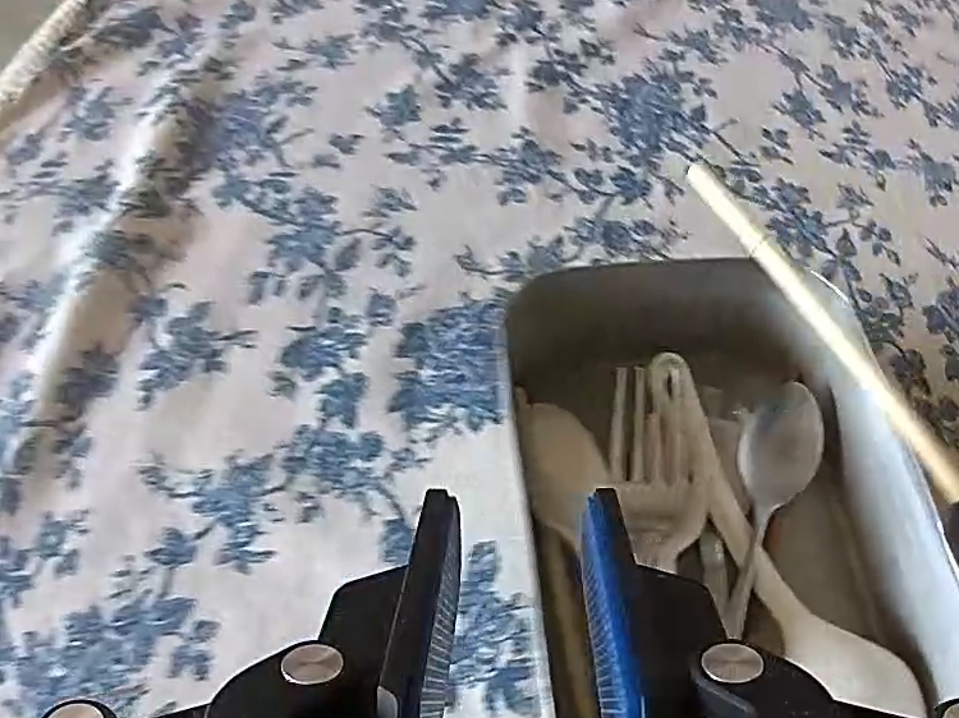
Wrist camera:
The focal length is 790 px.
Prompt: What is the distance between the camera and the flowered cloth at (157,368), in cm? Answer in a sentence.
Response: The flowered cloth at (157,368) appears at a camera distance of 29 cm.

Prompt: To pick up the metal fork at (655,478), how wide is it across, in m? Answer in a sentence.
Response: For the metal fork at (655,478), the width is 0.03 m.

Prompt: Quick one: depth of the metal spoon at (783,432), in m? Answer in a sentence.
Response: The z-distance from the camera to the metal spoon at (783,432) is 0.26 m.

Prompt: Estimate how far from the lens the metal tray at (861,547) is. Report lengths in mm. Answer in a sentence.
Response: The metal tray at (861,547) has a depth from the camera of 251 mm.

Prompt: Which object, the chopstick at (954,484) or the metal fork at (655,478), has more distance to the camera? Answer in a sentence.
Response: Of the chopstick at (954,484) and the metal fork at (655,478), the one farther from the camera is the metal fork.

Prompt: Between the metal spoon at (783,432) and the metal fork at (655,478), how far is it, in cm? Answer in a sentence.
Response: The direct distance between the metal fork at (655,478) and the metal spoon at (783,432) works out to 5 cm.

